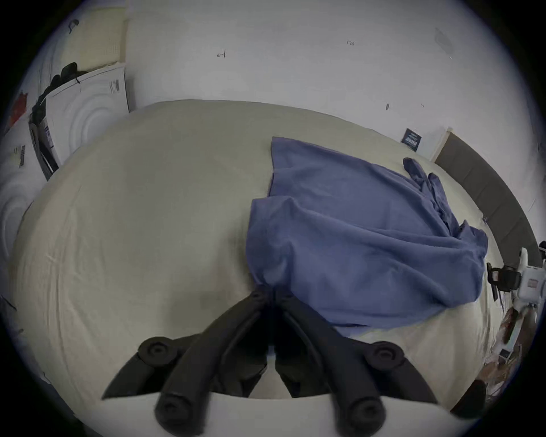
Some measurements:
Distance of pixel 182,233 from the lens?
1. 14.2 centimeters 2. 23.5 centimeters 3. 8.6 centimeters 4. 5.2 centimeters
1
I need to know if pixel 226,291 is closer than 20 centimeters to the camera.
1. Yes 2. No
1
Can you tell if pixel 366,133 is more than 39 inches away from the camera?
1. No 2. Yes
1
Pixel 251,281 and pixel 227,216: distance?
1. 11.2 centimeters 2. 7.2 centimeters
2
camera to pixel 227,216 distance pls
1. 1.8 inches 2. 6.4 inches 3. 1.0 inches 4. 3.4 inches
2
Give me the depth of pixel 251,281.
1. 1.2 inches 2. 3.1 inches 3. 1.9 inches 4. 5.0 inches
4
